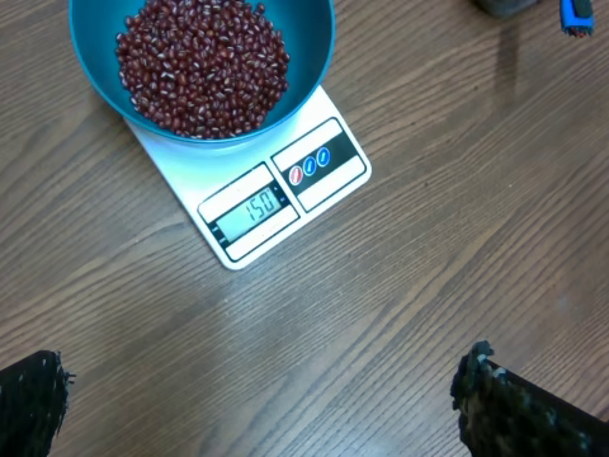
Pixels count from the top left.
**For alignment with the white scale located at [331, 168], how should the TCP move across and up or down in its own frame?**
5.5 centimetres to the right / 3.4 centimetres down

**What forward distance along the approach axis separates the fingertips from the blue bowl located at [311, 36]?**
approx. 25.6 centimetres

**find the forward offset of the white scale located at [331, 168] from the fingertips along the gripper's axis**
approx. 26.4 centimetres

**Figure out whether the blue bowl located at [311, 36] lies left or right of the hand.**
right

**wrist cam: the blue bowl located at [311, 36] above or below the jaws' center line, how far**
6.7 centimetres up

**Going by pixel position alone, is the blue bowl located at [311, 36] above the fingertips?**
yes

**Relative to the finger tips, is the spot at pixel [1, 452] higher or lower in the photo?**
lower

